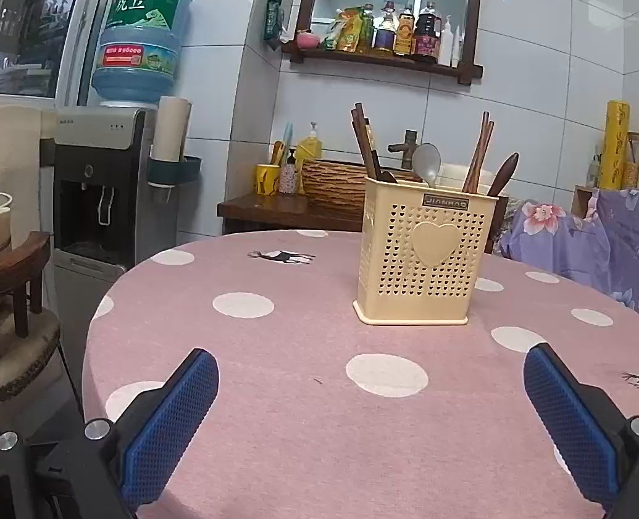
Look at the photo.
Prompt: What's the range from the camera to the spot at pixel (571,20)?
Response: 110.7 cm

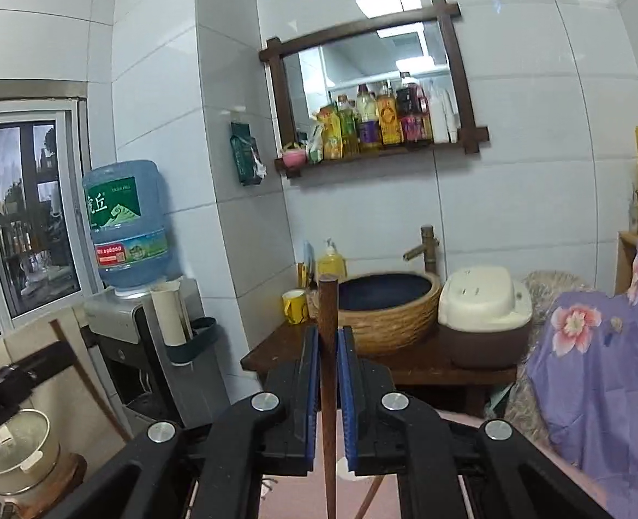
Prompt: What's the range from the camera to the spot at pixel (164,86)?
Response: 93.6 cm

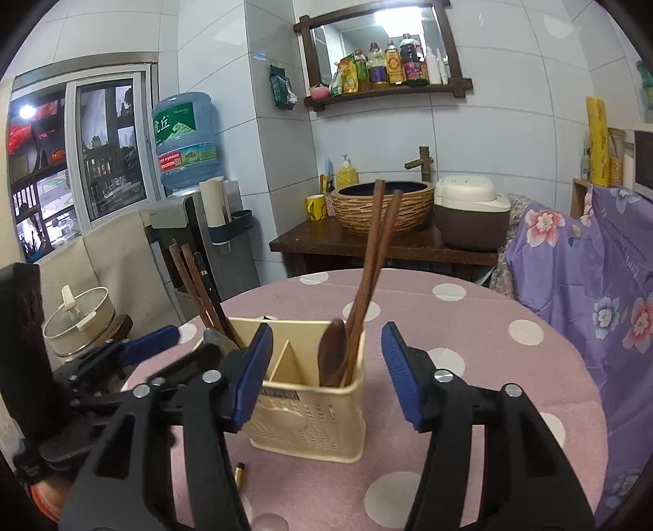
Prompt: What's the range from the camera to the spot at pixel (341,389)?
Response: 14.2 cm

